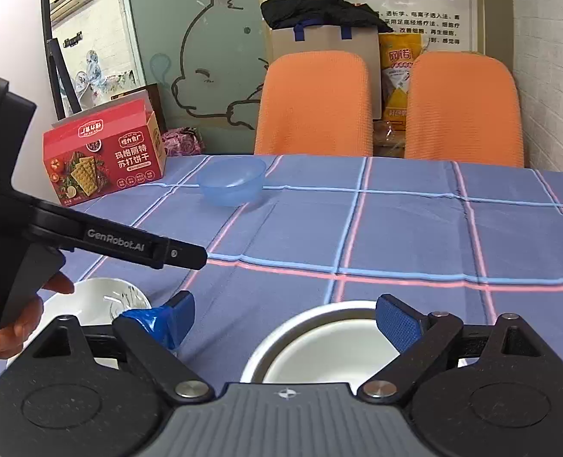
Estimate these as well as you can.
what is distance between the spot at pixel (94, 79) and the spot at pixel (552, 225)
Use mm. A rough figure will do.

about 2382 millimetres

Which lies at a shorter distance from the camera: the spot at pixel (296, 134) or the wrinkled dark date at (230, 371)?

No wrinkled dark date in view, so I can't say.

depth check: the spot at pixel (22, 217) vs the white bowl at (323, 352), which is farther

the white bowl at (323, 352)

